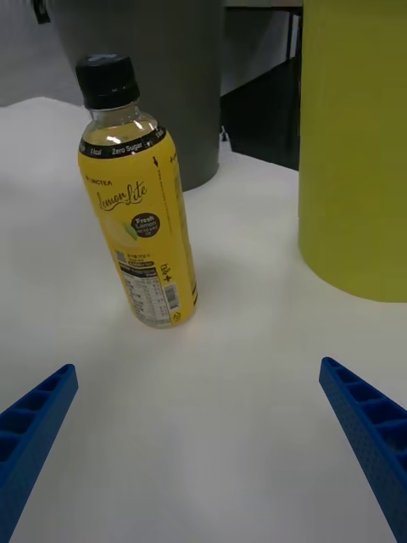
width (the bottle cap) - 1.2 inches
the bottle cap distance from lens - 6.8 inches
